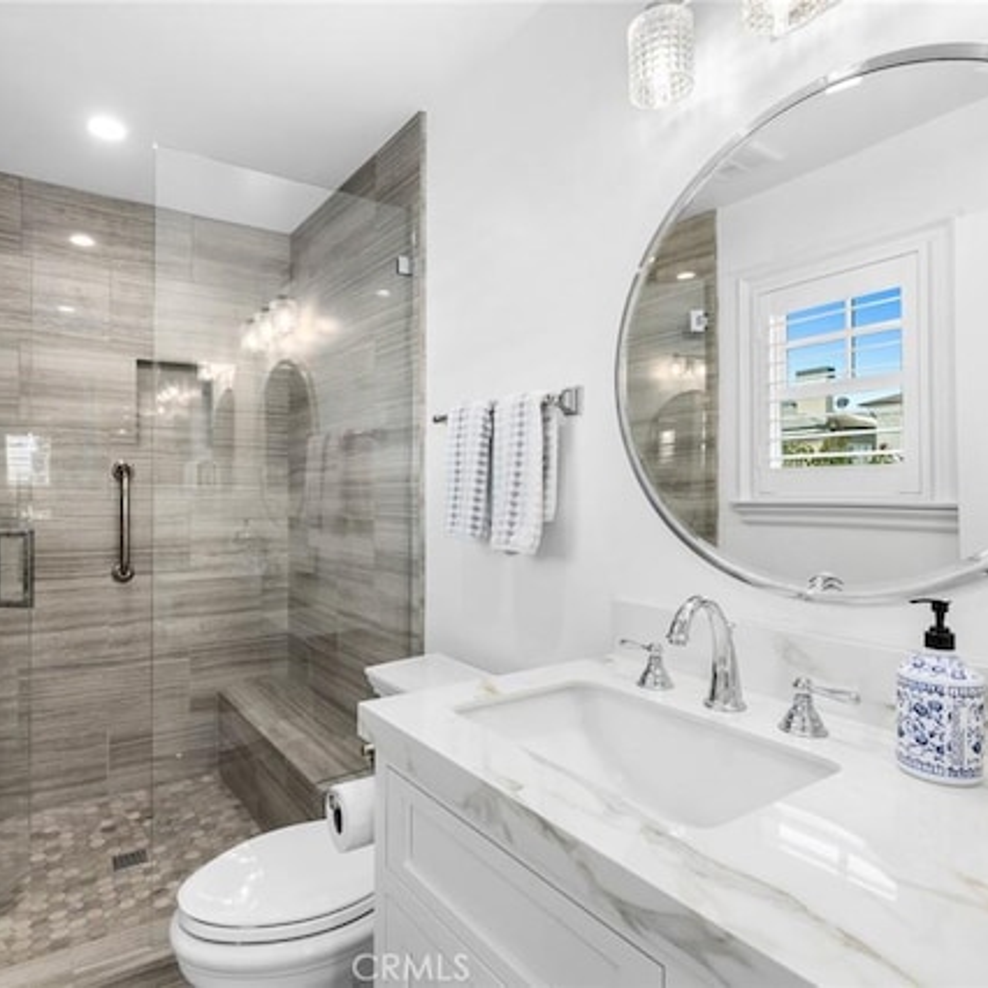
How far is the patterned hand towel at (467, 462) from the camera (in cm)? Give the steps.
Edge pixels: (474, 401), (468, 538)
Real size ≈ 35.3 cm
Apparent size = √((474 − 468)² + (538 − 401)²) = 137 px
Focal length ≈ 680 px
Distance = focal length × real size / apparent size = 680 × 35.3 / 137 = 175.2 cm
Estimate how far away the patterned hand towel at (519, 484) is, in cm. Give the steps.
Edge pixels: (526, 394), (522, 555)
Real size ≈ 38.7 cm
Apparent size = √((526 − 522)² + (555 − 394)²) = 161 px
Distance = focal length × real size / apparent size = 680 × 38.7 / 161 = 163.5 cm
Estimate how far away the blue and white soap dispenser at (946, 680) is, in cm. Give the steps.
Edge pixels: (941, 599), (940, 784)
Real size ≈ 22.2 cm
Apparent size = √((941 − 940)² + (784 − 599)²) = 185 px
Distance = focal length × real size / apparent size = 680 × 22.2 / 185 = 81.6 cm
